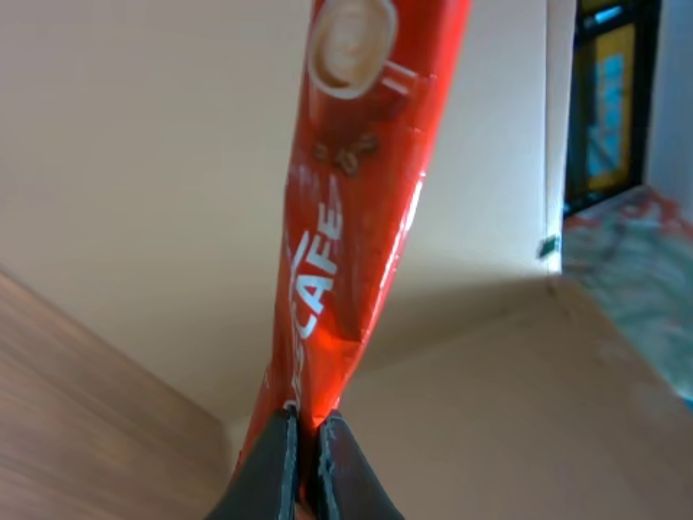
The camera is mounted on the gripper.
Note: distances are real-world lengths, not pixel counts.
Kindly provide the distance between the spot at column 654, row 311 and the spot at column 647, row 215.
The distance from the spot at column 654, row 311 to the spot at column 647, row 215 is 22.4 inches.
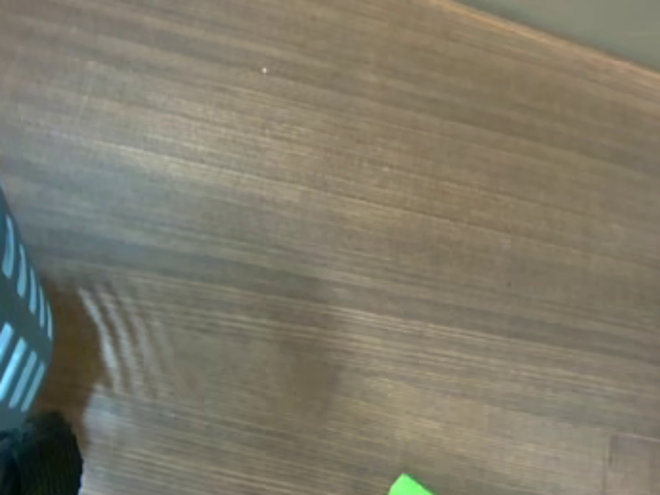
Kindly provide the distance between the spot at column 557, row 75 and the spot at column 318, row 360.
The distance from the spot at column 557, row 75 to the spot at column 318, row 360 is 10.7 inches.
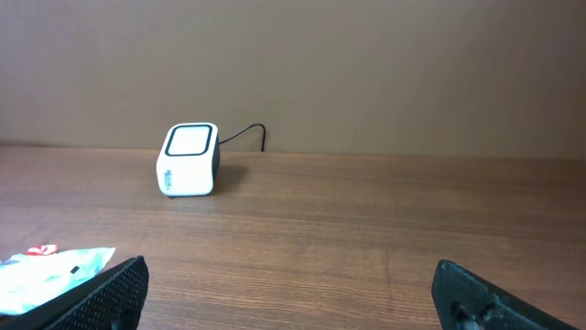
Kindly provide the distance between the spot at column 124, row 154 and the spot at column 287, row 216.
The distance from the spot at column 124, row 154 to the spot at column 287, row 216 is 17.3 inches.
